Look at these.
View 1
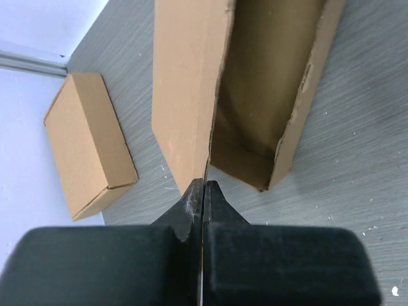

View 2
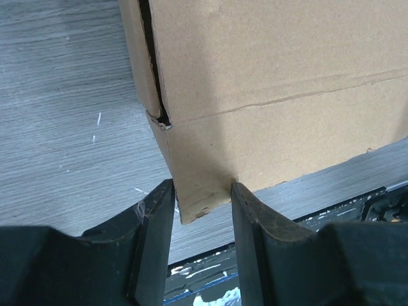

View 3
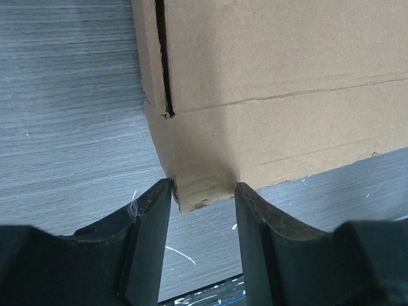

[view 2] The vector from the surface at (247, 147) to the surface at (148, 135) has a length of 104 mm.
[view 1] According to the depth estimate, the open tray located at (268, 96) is 296 mm from the camera.
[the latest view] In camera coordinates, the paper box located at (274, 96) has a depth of 137 mm.
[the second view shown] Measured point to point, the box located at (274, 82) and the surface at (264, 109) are 15 mm apart.
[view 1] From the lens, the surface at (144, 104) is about 459 mm away.
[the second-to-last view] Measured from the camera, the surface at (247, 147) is 139 mm away.
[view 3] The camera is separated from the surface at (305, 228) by 78 mm.
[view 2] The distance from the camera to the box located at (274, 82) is 129 mm.
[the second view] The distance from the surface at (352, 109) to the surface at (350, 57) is 33 mm.
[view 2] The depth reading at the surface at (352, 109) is 156 mm.
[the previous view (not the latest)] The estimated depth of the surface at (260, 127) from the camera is 136 mm.
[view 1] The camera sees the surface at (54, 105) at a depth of 559 mm.
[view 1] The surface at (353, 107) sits 253 mm from the camera.
